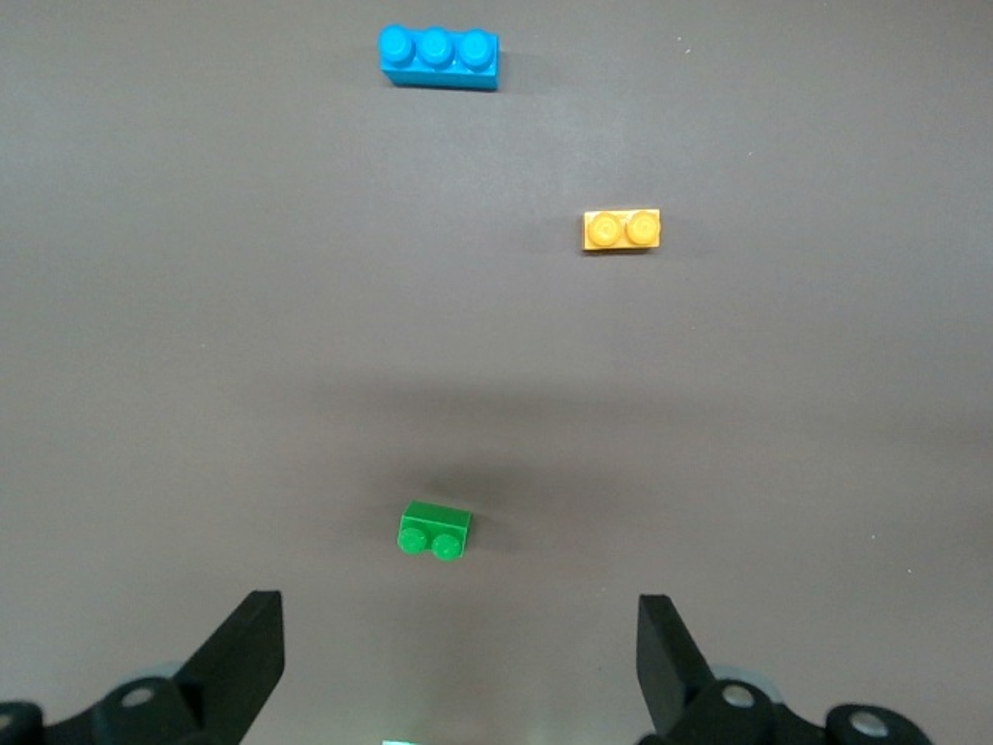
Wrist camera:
In the real world, how wide is the yellow block @ x=612, y=228, in mm? Answer: 32 mm
How long do you think the yellow block @ x=612, y=228 is, in mm? Answer: 63 mm
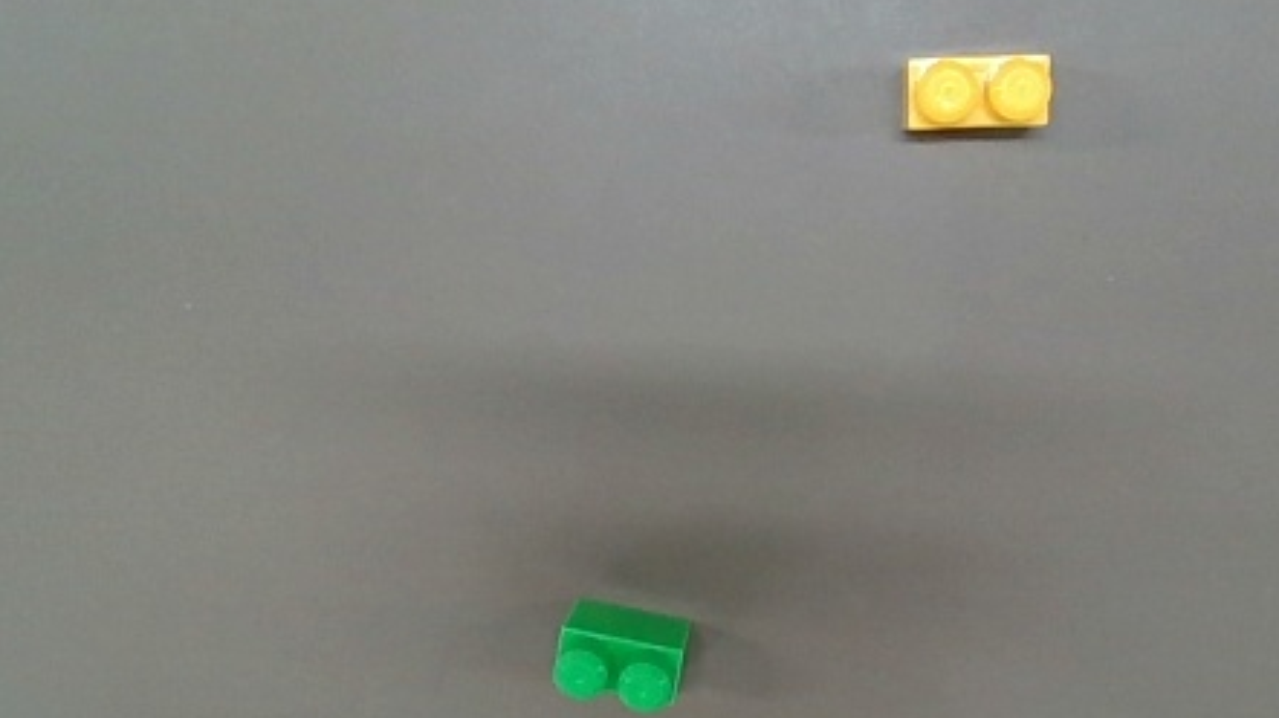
In the real world, how wide is the green brick @ x=623, y=649, in mm? Answer: 44 mm
How long do you think the green brick @ x=623, y=649 is, in mm? Answer: 62 mm
